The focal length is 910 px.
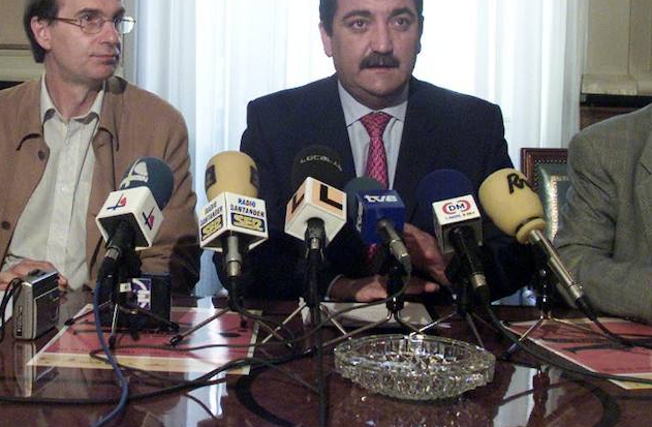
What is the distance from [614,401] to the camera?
1.17m

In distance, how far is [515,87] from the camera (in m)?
3.93

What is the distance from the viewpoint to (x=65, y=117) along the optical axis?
224 centimetres

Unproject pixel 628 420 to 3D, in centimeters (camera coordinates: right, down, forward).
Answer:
(34, 23, 110)

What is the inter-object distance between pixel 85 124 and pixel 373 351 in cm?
125

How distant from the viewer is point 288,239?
2061mm

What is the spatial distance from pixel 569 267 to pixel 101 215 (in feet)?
3.26

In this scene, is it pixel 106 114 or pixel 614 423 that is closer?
pixel 614 423

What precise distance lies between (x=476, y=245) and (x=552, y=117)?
277cm

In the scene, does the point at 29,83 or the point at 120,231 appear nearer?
the point at 120,231

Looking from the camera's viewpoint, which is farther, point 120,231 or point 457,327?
point 457,327

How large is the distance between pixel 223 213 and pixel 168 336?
0.27 m

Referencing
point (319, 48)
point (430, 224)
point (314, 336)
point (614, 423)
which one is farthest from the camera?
point (319, 48)

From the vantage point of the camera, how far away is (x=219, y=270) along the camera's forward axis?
1.31 m

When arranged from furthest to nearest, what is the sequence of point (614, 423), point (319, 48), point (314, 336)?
1. point (319, 48)
2. point (314, 336)
3. point (614, 423)

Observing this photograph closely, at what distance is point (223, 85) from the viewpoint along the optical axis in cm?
384

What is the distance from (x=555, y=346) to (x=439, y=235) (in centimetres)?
25

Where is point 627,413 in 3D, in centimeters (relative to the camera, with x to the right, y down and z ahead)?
(35, 23, 113)

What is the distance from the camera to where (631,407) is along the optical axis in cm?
115

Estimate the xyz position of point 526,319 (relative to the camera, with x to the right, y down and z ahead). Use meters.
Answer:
(0.34, 0.18, 1.64)

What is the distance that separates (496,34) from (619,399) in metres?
2.90

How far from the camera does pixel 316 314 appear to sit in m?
1.15

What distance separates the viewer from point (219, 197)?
4.05ft
